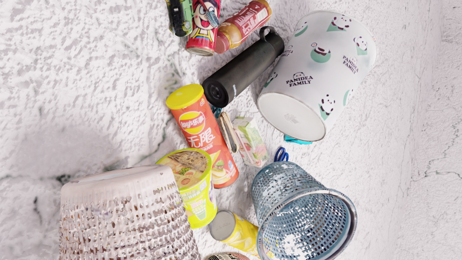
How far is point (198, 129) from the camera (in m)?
0.612
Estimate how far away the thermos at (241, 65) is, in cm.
72.2
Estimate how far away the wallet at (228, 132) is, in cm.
68.4
